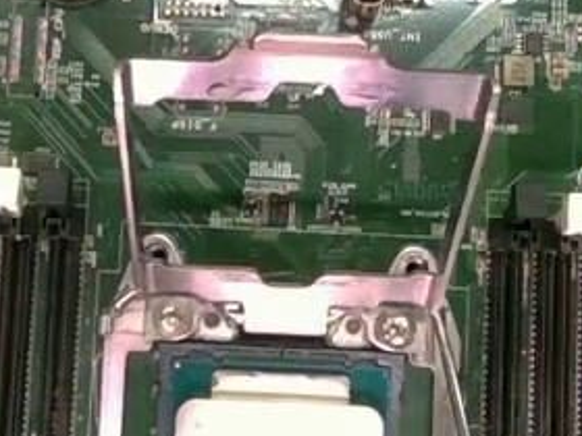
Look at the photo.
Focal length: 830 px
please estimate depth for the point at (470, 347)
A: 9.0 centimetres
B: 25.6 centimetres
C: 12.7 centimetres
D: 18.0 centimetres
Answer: D
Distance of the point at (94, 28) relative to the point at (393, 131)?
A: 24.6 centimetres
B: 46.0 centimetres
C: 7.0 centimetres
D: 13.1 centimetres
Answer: C
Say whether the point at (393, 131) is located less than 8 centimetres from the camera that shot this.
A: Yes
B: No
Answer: B
